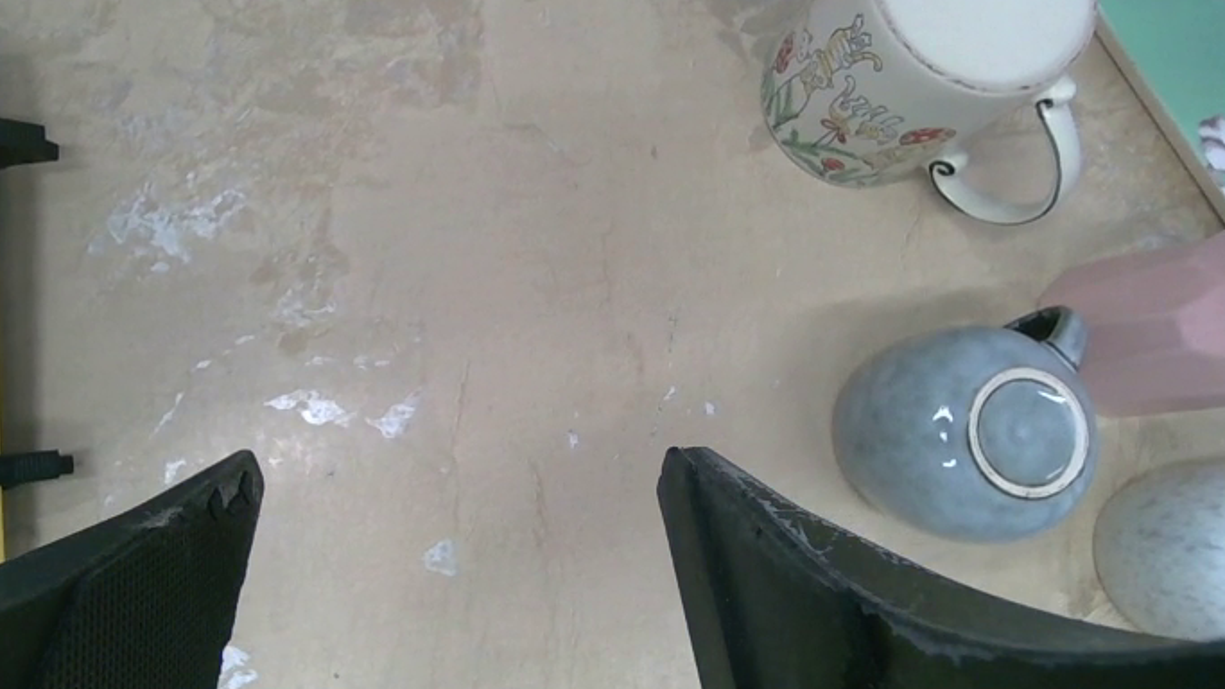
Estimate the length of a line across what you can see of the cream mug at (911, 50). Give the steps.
Actual size ≈ 12.1 cm
Edge pixels: (781, 37), (1067, 66)
Size in pixels = √((1067 − 781)² + (66 − 37)²) = 287 px
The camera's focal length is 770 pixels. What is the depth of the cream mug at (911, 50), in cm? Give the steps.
Depth = focal length × actual size ÷ size in pixels = 770 × 12.1 ÷ 287 = 32.5 cm
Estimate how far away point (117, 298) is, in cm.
37.1
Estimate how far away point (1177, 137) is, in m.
0.423
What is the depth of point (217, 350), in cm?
37.2
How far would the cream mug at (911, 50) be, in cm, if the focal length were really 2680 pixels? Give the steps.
Depth = focal length × actual size ÷ size in pixels = 2680 × 12.1 ÷ 287 = 113.0 cm
